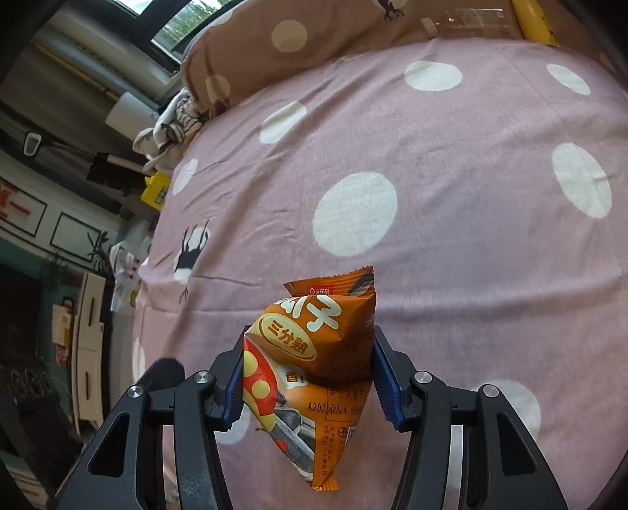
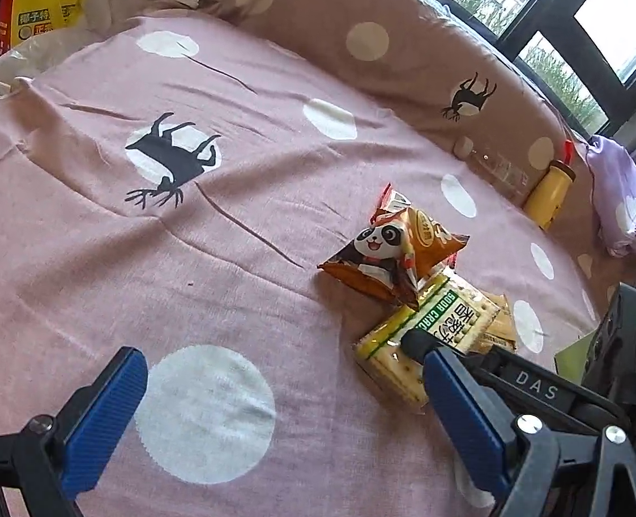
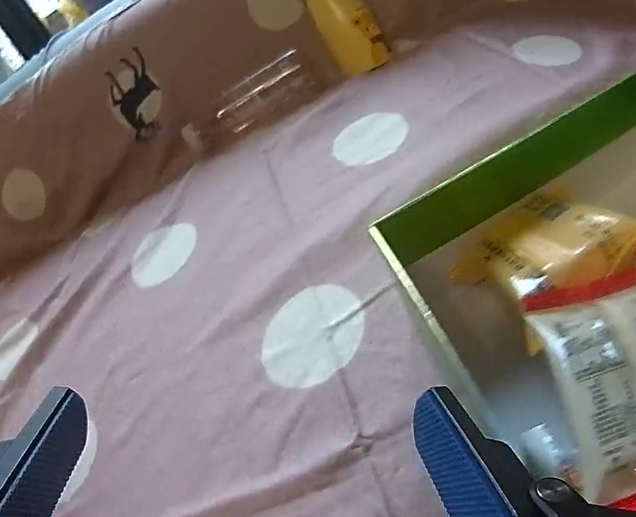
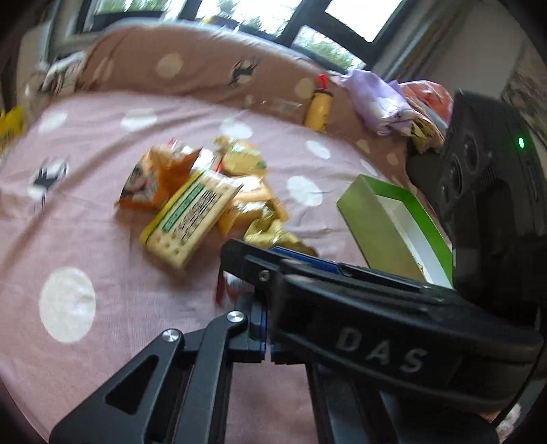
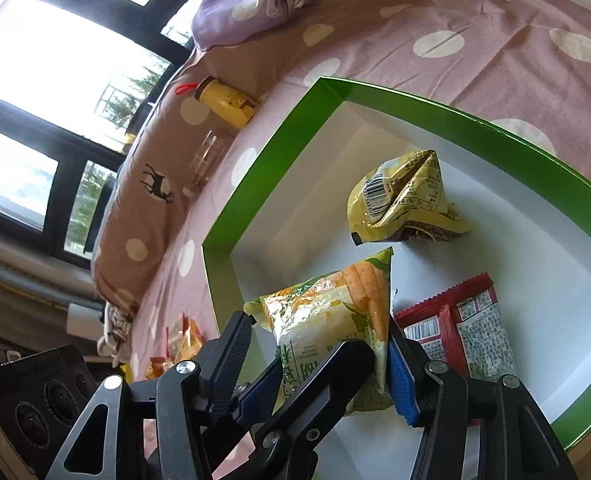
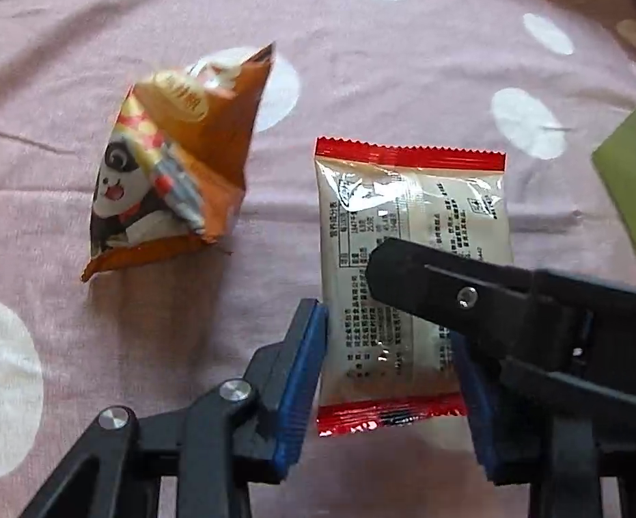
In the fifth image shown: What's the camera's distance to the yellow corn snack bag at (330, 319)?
10.1 cm
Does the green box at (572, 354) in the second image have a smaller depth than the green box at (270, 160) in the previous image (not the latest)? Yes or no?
no
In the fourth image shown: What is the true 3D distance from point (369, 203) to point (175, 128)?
34.2 cm
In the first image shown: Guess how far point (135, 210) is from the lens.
125.6 cm
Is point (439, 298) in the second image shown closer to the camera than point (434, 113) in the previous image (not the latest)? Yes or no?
no
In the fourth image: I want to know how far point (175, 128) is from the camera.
31.1 cm
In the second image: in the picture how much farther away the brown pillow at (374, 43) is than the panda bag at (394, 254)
26.0 cm
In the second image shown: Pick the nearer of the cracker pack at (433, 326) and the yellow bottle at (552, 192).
the cracker pack
